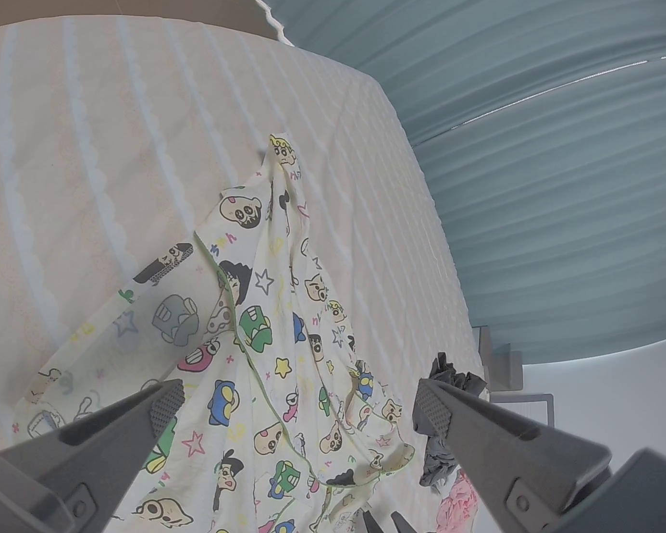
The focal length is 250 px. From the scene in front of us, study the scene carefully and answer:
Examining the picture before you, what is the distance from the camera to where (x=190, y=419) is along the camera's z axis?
166 mm

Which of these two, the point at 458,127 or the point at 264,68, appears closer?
the point at 264,68

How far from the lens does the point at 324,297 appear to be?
1.147ft

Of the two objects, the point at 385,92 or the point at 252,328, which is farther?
the point at 385,92

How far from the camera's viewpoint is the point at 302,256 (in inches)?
12.79

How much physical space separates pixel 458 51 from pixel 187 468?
1585mm

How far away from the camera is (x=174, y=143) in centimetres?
22.3

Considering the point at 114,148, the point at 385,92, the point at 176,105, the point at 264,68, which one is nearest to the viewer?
the point at 114,148

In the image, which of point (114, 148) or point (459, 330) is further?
point (459, 330)

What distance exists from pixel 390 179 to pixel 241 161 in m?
0.516

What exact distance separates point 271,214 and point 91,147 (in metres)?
0.209

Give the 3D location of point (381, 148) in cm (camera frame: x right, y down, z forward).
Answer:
(15.5, -35.7, 71.7)

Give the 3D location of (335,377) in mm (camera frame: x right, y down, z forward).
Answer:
(6, 162, 348)

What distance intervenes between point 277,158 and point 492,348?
2012 mm

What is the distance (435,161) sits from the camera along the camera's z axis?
4.059 feet

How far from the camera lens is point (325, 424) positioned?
304 millimetres

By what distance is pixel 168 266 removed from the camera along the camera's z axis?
201 millimetres

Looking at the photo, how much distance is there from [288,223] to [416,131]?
121.9cm

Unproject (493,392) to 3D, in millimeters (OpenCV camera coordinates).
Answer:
(1113, 851, 1463)

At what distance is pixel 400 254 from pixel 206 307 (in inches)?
20.20

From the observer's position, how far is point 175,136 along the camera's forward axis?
226 mm

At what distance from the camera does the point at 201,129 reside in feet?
0.836

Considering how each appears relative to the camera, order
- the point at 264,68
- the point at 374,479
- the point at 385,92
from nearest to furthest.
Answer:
the point at 374,479, the point at 264,68, the point at 385,92
